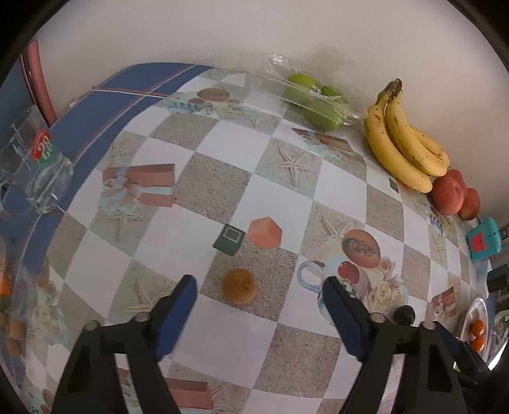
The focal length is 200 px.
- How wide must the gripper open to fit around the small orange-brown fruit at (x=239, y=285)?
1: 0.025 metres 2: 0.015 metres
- 1
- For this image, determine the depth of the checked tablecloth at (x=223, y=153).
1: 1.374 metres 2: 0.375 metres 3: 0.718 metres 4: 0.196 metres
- 4
